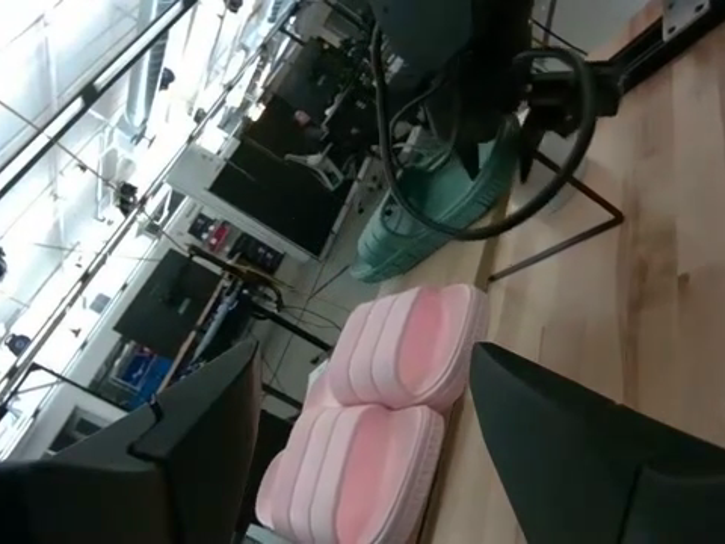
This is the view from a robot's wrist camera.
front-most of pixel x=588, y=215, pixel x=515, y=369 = Pixel x=515, y=369
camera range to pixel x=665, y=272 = 0.45 m
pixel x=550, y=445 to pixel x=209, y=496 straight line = 0.05 m
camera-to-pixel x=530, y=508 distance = 0.08 m
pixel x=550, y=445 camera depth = 0.08 m
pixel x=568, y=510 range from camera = 0.07 m
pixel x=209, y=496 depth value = 0.07 m
